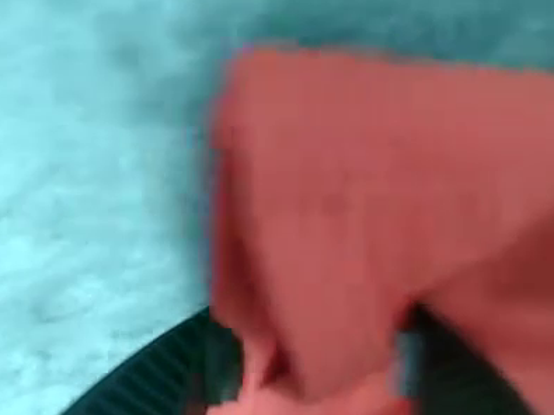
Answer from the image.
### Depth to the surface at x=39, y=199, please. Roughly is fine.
The z-distance from the camera to the surface at x=39, y=199 is 0.11 m.

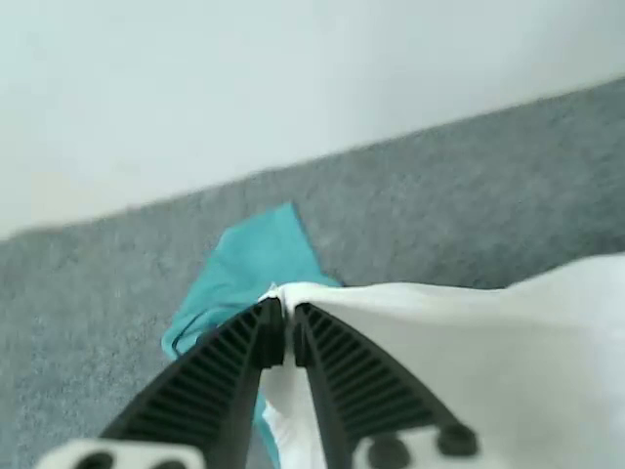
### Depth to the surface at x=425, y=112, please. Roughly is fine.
The z-distance from the camera to the surface at x=425, y=112 is 0.47 m.

